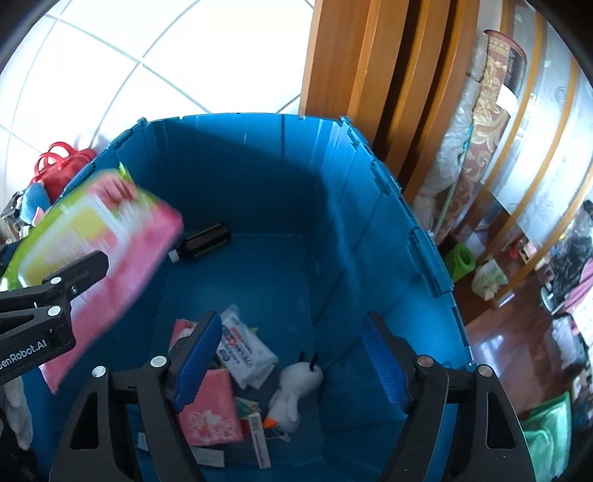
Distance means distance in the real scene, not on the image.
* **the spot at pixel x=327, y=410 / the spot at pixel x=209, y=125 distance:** 52.5 centimeters.
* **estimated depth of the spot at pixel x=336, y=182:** 35.4 centimeters.
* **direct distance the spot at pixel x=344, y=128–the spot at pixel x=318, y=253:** 23.0 centimeters.
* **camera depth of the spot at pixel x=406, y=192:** 73.3 centimeters.
